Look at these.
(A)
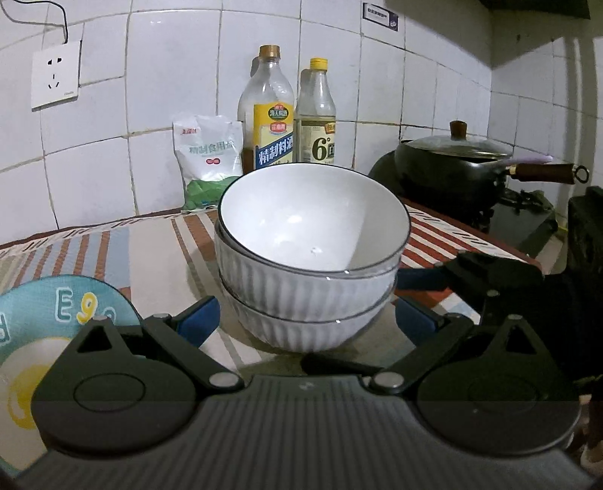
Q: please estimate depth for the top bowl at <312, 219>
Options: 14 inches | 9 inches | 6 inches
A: 9 inches
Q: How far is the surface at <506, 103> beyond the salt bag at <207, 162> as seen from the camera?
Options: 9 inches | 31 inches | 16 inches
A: 16 inches
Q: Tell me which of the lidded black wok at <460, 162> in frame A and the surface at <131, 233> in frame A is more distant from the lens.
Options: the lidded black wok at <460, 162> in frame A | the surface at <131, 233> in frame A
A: the lidded black wok at <460, 162> in frame A
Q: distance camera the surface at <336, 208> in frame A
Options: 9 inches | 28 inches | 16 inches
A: 9 inches
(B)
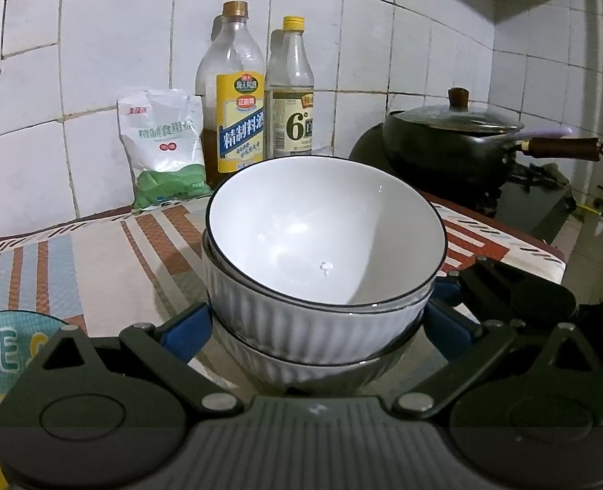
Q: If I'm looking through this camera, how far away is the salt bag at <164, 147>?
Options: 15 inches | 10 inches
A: 15 inches
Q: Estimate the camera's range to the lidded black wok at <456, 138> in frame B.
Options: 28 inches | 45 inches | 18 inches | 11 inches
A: 18 inches
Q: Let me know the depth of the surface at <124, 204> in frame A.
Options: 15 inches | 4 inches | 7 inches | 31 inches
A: 15 inches
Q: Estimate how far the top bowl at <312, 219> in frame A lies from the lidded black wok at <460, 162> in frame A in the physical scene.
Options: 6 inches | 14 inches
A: 14 inches
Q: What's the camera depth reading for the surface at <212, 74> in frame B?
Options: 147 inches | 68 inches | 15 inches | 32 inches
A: 15 inches
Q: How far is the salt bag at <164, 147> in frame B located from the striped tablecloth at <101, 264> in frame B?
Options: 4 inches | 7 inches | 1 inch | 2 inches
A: 7 inches
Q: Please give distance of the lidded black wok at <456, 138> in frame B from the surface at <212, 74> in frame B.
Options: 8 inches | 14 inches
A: 14 inches
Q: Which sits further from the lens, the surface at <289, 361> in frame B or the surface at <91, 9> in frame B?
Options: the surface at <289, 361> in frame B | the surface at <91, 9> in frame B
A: the surface at <91, 9> in frame B
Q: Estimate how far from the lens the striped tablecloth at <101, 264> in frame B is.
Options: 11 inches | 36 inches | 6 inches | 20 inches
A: 11 inches
